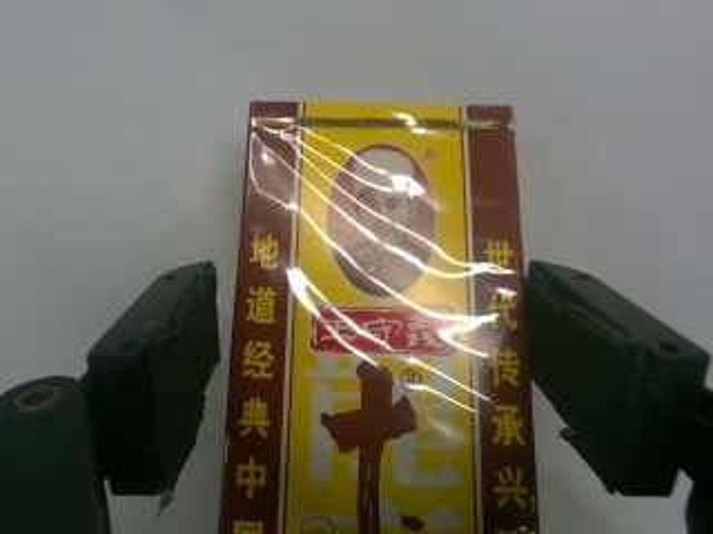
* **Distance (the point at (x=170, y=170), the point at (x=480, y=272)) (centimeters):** 9
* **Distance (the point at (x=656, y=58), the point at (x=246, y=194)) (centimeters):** 13
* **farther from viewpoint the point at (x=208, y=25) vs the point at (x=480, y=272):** point at (x=208, y=25)
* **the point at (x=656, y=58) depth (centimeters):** 14
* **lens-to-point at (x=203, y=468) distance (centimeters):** 12
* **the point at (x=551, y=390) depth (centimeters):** 9
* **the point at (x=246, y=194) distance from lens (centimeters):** 9
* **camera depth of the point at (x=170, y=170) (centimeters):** 13
